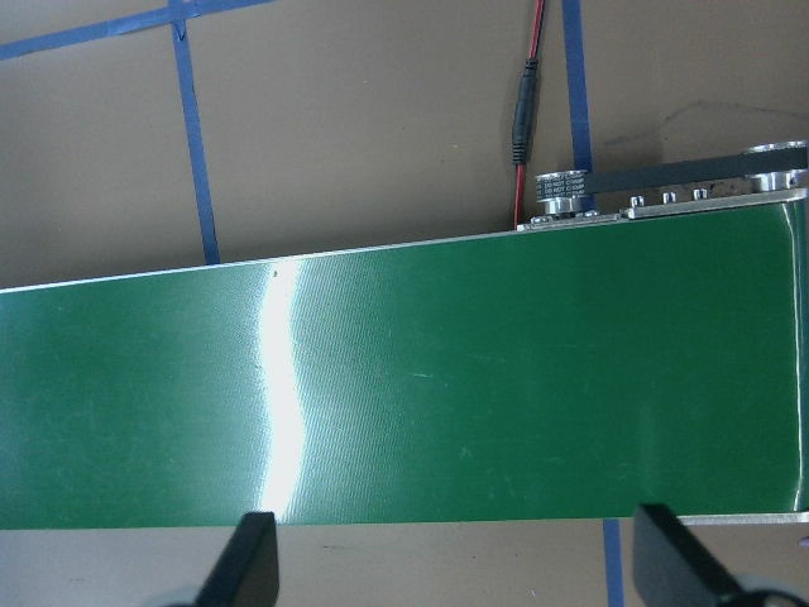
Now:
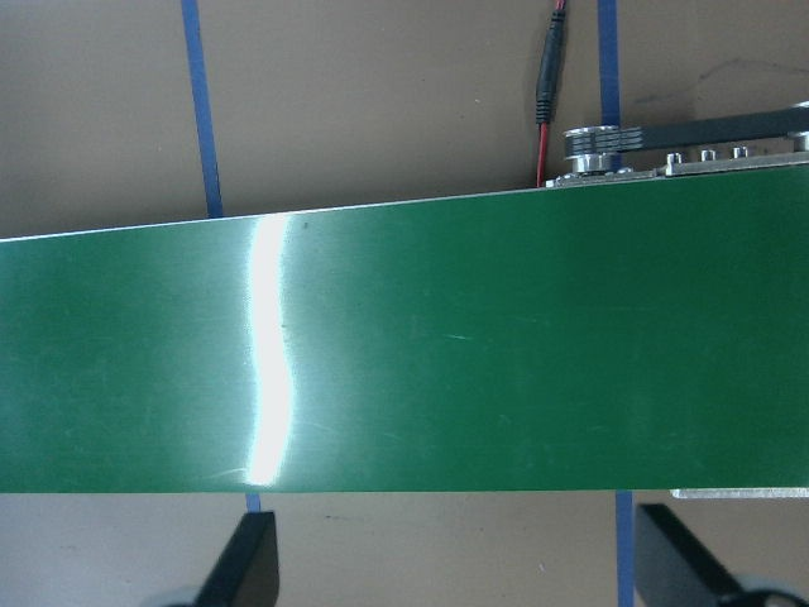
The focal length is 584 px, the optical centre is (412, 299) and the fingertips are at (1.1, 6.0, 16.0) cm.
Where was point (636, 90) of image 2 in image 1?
[606, 132]
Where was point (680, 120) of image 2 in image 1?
[645, 162]
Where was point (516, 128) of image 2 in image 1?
[494, 170]
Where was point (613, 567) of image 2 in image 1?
[603, 592]
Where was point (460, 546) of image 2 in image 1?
[454, 574]
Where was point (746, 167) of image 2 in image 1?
[704, 209]
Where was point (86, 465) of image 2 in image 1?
[76, 502]
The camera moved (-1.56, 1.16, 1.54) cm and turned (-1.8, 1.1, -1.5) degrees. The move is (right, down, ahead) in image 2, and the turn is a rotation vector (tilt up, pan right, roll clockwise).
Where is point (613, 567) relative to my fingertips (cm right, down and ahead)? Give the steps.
Same point in image 1: (603, 592)
Lens distortion: small
Corrected for the turn = (603, 592) rotated by (1.8, -1.1, 1.5) degrees = (581, 572)
Shift in x = 581 − 613 = -32 px
Pixels from centre = 581 − 412 = 169 px
Depth = (focal length × move right − pixels from centre × move ahead) ÷ shift = (584 × (-1.56) − 169 × 1.54) ÷ (-32) = (-911.04 − 260.26) ÷ (-32) = -1171.3 ÷ (-32) = 36.6 cm
Right of the camera = (x − centre x) × depth ÷ focal length = (613 − 412) × 36.6 ÷ 584 = 12.6 cm
Down from the camera = (y − centre y) × depth ÷ focal length = (567 − 299) × 36.6 ÷ 584 = 16.8 cm
Offset = (right, down, depth) − fingertips = (12.6, 16.8, 36.6) − (1.1, 6.0, 16.0) = (11.5, 10.8, 20.6) cm
Between the fingers? no
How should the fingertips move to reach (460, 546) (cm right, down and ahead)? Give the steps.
Same point in image 1: (454, 574)
Lens distortion: small
Corrected for the turn = (454, 574) rotated by (1.8, -1.1, 1.5) degrees = (435, 552)
Shift in x = 435 − 460 = -25 px
Pixels from centre = 435 − 412 = 23 px
Depth = (focal length × move right − pixels from centre × move ahead) ÷ shift = (584 × (-1.56) − 23 × 1.54) ÷ (-25) = (-911.04 − 35.42) ÷ (-25) = -946.46 ÷ (-25) = 37.9 cm
Right of the camera = (x − centre x) × depth ÷ focal length = (460 − 412) × 37.9 ÷ 584 = 3.1 cm
Down from the camera = (y − centre y) × depth ÷ focal length = (546 − 299) × 37.9 ÷ 584 = 16.0 cm
Offset = (right, down, depth) − fingertips = (3.1, 16.0, 37.9) − (1.1, 6.0, 16.0) = (2.0, 10.0, 21.9) cm
Between the fingers? no
